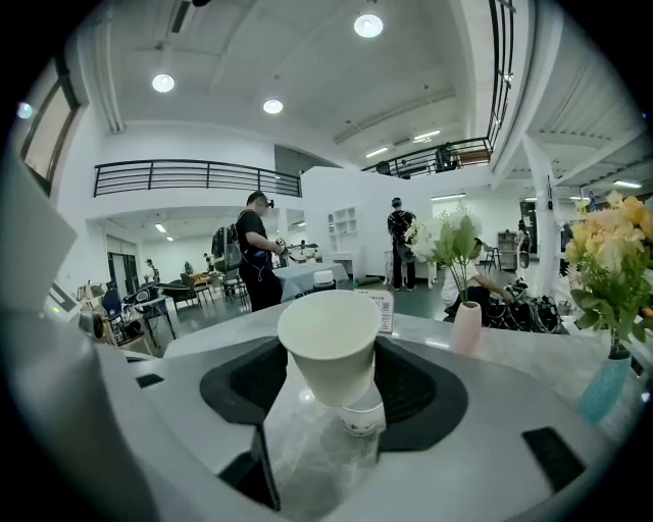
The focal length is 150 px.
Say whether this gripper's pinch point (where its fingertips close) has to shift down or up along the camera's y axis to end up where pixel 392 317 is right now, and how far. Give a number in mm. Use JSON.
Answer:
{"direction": "down", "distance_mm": 93}

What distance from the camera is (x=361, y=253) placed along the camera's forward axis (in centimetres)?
372.7

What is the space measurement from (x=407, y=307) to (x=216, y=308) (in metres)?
3.574

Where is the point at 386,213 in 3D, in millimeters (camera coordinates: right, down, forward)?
(1289, -1147, 3299)

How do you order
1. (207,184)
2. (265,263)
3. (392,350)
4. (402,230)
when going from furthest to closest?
(207,184) → (402,230) → (265,263) → (392,350)

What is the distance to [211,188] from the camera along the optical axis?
3.066m

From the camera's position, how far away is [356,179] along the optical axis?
11.830ft

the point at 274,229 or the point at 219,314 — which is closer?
the point at 219,314

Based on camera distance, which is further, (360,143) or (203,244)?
(360,143)

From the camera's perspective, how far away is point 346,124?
4.539 meters

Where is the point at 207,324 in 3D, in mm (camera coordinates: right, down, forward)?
(-1982, 990, 2032)

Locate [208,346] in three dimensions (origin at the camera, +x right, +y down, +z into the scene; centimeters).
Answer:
(-36.6, 24.9, 36.4)

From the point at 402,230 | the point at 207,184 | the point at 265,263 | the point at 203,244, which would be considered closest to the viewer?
the point at 265,263

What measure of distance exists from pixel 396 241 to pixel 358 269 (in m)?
1.357

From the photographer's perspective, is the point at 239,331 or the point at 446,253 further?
the point at 239,331

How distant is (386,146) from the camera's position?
4545mm

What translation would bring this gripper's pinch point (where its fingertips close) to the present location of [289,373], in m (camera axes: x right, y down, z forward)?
(-0.077, 0.176, 0.171)

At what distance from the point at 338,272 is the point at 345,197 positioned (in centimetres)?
282.9

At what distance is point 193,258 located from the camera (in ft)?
12.059

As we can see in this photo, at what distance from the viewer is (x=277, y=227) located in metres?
4.489

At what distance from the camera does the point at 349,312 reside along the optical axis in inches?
3.69

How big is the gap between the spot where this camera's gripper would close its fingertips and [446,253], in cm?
24.3

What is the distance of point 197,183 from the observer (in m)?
2.832

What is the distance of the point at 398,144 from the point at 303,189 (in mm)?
3662

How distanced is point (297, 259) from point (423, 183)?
3404 millimetres

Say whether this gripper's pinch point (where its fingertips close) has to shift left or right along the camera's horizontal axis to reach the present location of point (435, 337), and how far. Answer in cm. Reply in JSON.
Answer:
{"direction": "right", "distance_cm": 27.5}

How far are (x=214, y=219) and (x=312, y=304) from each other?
5483 millimetres
